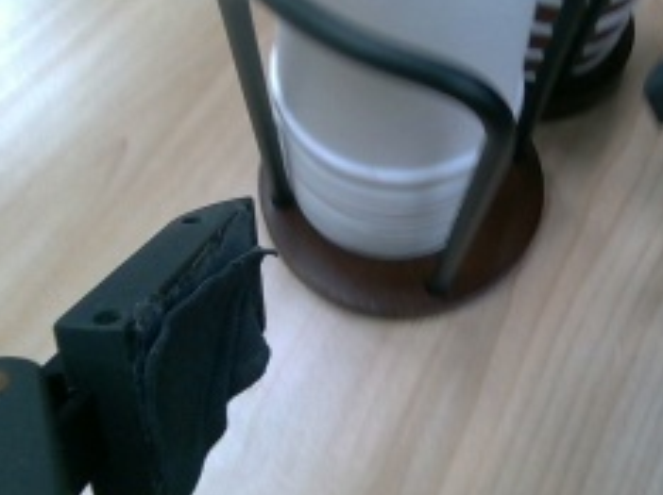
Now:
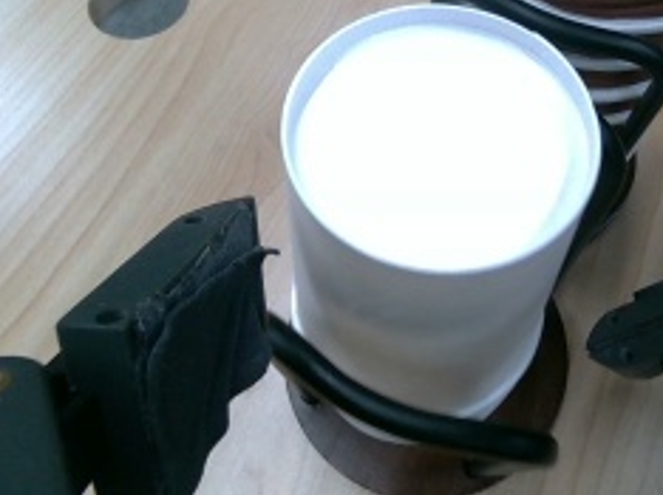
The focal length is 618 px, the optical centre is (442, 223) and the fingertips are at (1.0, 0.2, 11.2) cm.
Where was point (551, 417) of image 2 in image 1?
[520, 250]
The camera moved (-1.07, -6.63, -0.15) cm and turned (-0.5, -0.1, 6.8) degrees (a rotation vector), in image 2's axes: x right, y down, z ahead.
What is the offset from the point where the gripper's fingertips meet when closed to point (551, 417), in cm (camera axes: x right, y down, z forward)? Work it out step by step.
Same point in image 1: (520, 250)
Lens distortion: small
Corrected for the turn = (520, 250) rotated by (0.5, 0.1, -6.8) degrees = (523, 235)
Disparity in y = 235 - 417 = -182 px
Pixels from centre = 235 - 223 = 12 px
Depth = (focal length * move down - pixels from centre * move ahead) / disparity = (618 * (-6.63) - 12 * (-0.15)) / (-182) = (-4097.34 - (-1.8)) / (-182) = -4095.54 / (-182) = 22.5 cm
Right of the camera = (x - centre x) * depth / focal length = (551 - 442) * 22.5 / 618 = 4.0 cm
Down from the camera = (y - centre y) * depth / focal length = (417 - 223) * 22.5 / 618 = 7.1 cm
Offset = (right, down, depth) - fingertips = (4.0, 7.1, 22.5) - (1.0, 0.2, 11.2) = (3.0, 6.9, 11.3) cm
Between the fingers? no
